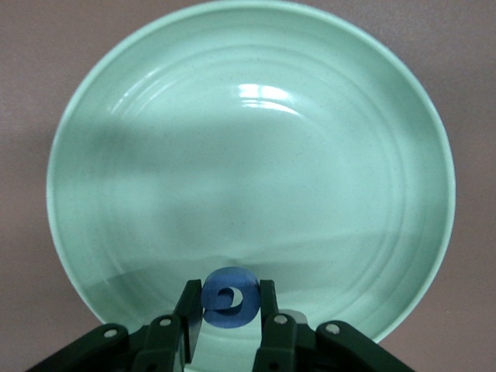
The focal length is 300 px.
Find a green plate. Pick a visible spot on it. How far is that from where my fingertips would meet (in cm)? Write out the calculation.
Where the fingertips would meet: at (230, 296), depth: about 16.4 cm
Green plate: at (248, 155), depth: about 16.0 cm
Ahead = object depth - fingertip depth = 16.0 - 16.4 = -0.4 cm
Right of the fingertips: about 1.0 cm
Down from the fingertips: about -7.7 cm
Total distance = sqrt(ahead^2 + right^2 + down^2) = sqrt((-0.4)^2 + 1.0^2 + (-7.7)^2) = 7.8 cm
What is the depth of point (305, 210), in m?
0.17
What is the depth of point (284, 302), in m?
0.18
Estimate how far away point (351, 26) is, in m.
0.12
